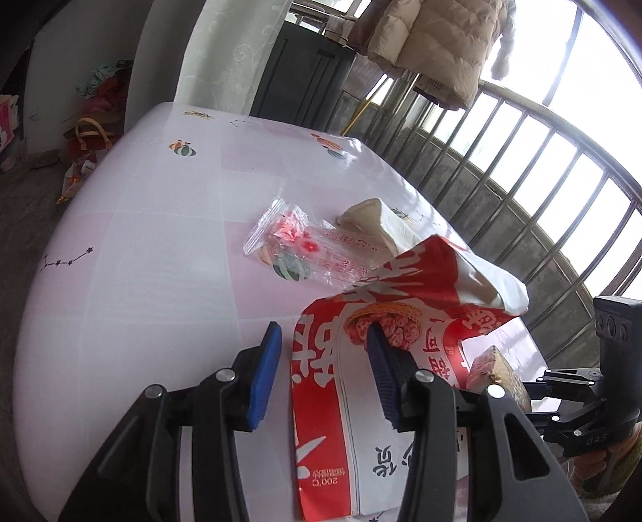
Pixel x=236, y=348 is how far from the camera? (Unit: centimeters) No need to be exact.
Approximately 13 centimeters.
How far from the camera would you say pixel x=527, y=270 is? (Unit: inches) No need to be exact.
Approximately 29 inches.
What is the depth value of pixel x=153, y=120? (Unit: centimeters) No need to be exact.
Approximately 29 centimeters.
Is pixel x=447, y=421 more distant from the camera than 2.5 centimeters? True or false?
True.
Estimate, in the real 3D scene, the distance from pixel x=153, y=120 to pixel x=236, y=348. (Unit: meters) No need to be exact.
Approximately 0.41 meters.
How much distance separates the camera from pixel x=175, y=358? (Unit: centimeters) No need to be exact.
Approximately 11 centimeters.
